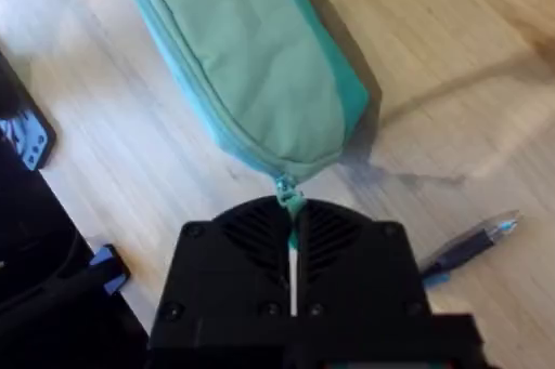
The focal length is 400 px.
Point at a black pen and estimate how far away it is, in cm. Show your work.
Position in the image: (470, 244)
Opposite edges: (463, 233), (477, 256)
Size in the image = √((477 − 463)² + (256 − 233)²) = 27 px
Real size ≈ 1.6 cm
Distance from the camera = focal length × real size / size in the image = 400 × 1.6 / 27 = 23.7 cm
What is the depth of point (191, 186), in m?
0.356
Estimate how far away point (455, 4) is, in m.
0.219
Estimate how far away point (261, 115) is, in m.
0.209
